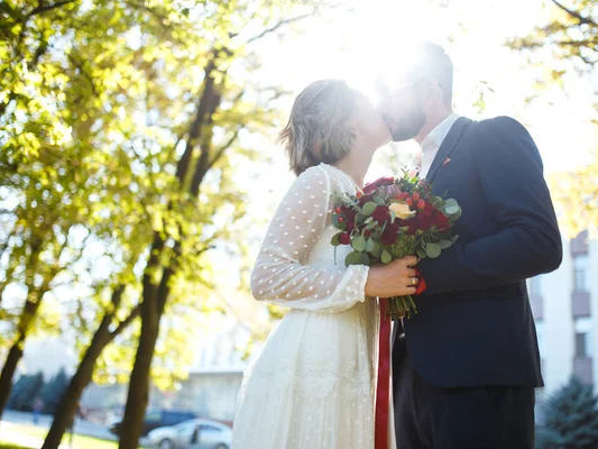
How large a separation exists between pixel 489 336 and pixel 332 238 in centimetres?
83

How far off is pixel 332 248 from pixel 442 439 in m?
1.10

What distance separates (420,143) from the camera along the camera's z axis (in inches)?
140

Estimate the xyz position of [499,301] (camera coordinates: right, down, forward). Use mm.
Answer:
(819, 314, 2792)

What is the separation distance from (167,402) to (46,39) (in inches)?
2527

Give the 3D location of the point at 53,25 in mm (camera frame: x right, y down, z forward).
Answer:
(-2716, -2202, 7585)

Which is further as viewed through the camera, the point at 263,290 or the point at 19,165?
the point at 19,165

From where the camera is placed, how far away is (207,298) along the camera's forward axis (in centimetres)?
1712

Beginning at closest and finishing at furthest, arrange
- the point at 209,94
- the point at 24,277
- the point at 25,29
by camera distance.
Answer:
the point at 25,29 → the point at 209,94 → the point at 24,277

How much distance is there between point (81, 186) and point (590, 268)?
29.2 meters

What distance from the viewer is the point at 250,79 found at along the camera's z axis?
1199 cm

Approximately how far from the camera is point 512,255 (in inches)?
103

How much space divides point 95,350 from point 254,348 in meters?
5.40

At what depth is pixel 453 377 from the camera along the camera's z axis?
2697mm

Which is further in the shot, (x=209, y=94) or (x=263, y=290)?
(x=209, y=94)

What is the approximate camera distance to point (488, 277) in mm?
2677

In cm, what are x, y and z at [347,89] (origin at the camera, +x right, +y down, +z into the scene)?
(26, -72, 366)

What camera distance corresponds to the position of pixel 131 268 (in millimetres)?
13389

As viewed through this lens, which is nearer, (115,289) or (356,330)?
(356,330)

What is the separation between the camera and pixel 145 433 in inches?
1776

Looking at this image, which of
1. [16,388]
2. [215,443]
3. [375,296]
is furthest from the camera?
[16,388]

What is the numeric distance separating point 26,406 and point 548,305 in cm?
5352

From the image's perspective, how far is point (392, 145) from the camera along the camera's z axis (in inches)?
541
